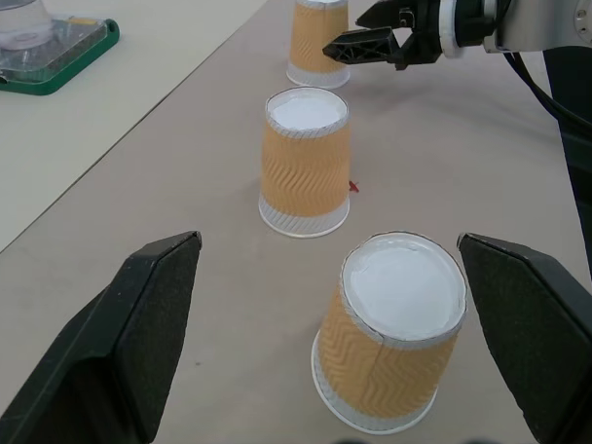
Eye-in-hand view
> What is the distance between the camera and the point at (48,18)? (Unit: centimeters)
The distance from the camera to the point at (48,18) is 44 centimetres.
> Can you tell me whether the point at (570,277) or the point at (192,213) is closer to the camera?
The point at (570,277) and the point at (192,213) differ in depth, and the closer of them is the point at (570,277).
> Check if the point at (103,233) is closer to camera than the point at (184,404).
No.
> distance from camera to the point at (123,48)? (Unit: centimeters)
From the viewpoint of this photo, the point at (123,48) is 49 centimetres away.
